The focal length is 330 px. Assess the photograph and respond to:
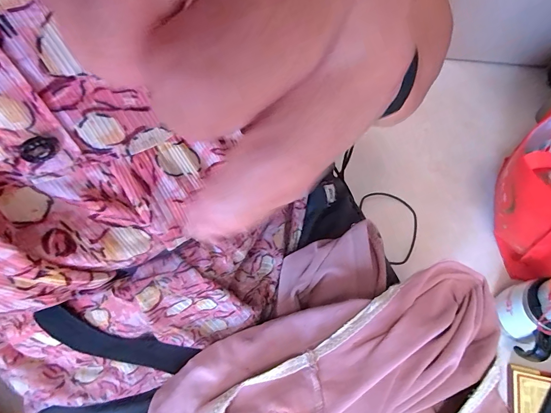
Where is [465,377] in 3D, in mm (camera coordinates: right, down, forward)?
(121, 108, 192)

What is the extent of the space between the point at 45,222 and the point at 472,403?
24.8 cm

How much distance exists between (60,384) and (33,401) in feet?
0.156

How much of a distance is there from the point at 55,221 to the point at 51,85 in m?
0.061

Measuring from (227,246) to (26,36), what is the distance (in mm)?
154

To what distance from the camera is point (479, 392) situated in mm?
187

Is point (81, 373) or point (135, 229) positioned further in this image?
point (81, 373)

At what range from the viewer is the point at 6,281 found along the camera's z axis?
167mm

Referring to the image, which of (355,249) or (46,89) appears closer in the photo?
(46,89)

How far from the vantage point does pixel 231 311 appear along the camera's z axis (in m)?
0.259

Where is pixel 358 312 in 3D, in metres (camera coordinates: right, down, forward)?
(0.059, 0.074, 0.224)

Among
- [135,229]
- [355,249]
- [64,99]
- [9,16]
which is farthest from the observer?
[355,249]

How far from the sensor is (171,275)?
236 millimetres

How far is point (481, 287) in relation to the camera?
239 mm

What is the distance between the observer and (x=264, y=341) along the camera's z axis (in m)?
0.248

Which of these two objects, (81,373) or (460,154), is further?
(460,154)

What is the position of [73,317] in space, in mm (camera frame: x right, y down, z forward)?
(-126, 71, 233)

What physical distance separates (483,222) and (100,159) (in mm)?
789

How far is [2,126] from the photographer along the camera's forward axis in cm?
14.2

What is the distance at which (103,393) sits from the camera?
28.0 cm

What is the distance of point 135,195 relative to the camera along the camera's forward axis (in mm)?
170

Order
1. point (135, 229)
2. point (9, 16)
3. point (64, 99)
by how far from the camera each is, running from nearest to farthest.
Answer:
point (9, 16), point (64, 99), point (135, 229)
